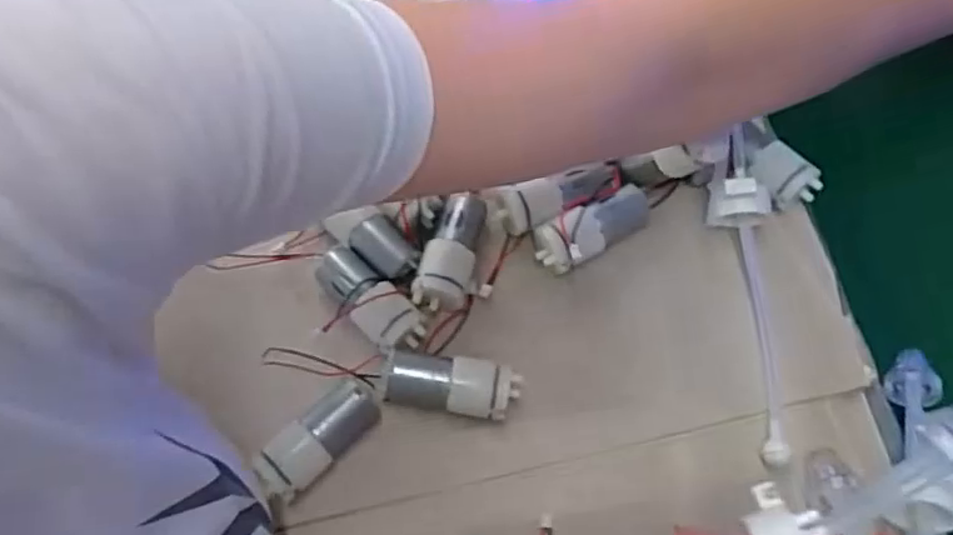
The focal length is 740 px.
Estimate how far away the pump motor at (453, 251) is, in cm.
38.0
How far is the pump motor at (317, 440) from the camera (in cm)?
34.3
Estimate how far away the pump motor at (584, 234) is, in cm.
38.7
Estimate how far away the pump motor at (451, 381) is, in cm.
35.4
